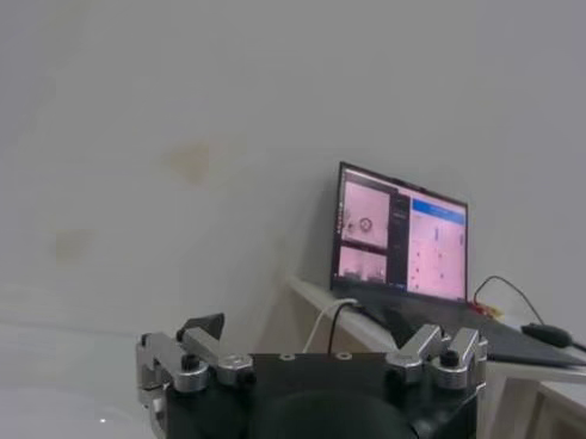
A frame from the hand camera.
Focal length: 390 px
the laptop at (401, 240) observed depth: 32.7 inches
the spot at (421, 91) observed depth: 35.6 inches
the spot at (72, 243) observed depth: 25.7 inches
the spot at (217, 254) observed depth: 29.6 inches
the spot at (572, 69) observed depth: 42.5 inches
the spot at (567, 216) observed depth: 44.0 inches
